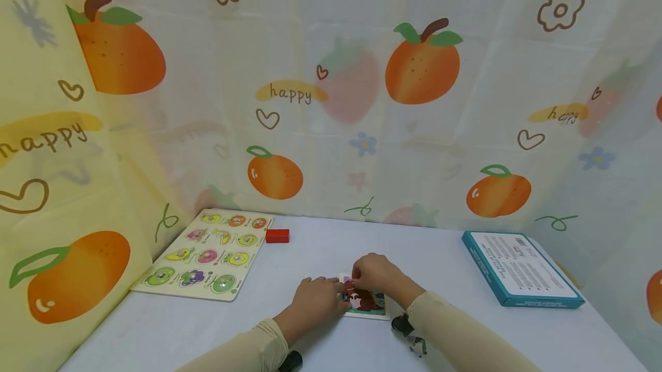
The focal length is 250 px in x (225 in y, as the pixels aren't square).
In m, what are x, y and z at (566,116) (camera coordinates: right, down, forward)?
(0.497, -0.169, 0.542)

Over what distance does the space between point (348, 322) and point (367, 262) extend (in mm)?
132

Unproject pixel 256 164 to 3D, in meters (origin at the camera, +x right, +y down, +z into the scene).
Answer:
(-0.221, -0.065, 0.679)

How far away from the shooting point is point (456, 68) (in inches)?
19.92

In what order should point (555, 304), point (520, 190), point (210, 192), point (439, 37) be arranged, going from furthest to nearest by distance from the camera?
point (210, 192), point (520, 190), point (555, 304), point (439, 37)

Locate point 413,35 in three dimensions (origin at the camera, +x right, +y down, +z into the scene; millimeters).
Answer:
(143, -316, 471)

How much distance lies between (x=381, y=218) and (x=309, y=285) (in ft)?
1.168

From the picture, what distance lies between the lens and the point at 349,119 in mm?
578

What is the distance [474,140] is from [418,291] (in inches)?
15.98

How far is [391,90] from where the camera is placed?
0.531 metres

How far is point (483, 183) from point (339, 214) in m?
0.409

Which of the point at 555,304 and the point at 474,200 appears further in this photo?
the point at 474,200

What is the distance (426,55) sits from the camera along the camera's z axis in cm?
49.5

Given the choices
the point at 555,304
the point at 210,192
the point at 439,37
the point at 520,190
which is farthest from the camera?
the point at 210,192

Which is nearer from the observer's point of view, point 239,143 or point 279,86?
point 279,86

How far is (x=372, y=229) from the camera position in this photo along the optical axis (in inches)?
29.93

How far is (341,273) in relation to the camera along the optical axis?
60.3 cm

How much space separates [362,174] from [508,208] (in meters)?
0.431

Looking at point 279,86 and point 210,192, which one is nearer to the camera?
point 279,86

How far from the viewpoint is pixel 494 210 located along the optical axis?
2.340ft

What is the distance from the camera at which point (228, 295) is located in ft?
1.728

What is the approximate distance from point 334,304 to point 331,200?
33.3cm

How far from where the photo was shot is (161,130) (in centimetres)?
56.5
